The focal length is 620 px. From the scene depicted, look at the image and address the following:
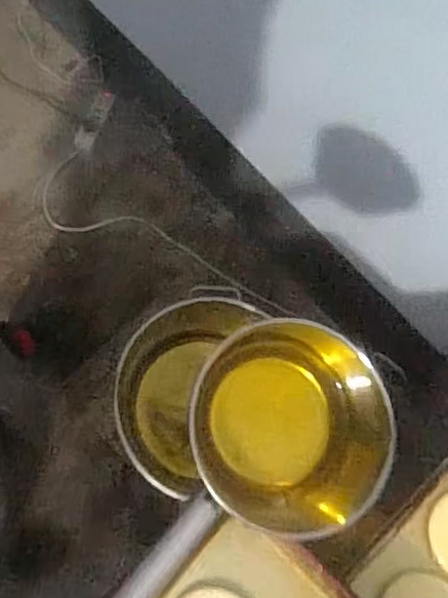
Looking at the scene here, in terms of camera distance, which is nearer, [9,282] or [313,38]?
[313,38]

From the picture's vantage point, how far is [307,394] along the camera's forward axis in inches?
22.09

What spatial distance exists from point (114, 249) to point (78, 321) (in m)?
0.213

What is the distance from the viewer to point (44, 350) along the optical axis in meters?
1.587

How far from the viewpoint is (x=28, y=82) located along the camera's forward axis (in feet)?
5.607

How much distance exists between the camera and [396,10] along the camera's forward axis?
34.08 inches

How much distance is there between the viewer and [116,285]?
1.634 meters

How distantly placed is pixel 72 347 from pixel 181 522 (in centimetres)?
117.8

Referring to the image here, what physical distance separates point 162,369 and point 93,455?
0.827 ft

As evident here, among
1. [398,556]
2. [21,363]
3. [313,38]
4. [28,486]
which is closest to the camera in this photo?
[398,556]

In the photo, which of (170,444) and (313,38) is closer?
(313,38)

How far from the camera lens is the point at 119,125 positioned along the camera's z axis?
1655 mm

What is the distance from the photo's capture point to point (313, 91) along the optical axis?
111.2 cm

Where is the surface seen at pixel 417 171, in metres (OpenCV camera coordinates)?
(0.316, -0.212, 1.028)

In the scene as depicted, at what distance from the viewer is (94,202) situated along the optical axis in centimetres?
165.0

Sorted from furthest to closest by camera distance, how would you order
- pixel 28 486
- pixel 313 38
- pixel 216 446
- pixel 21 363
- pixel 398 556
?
pixel 21 363 → pixel 28 486 → pixel 313 38 → pixel 398 556 → pixel 216 446

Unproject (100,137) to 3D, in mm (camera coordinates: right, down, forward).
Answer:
(-344, -449, 1654)

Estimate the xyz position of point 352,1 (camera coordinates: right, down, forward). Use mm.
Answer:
(195, -453, 912)

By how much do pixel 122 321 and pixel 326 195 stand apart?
672 millimetres

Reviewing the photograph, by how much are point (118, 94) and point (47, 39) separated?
0.310 metres

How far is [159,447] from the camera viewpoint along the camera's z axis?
1487mm

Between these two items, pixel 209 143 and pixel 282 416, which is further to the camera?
pixel 209 143

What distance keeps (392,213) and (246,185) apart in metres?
0.573
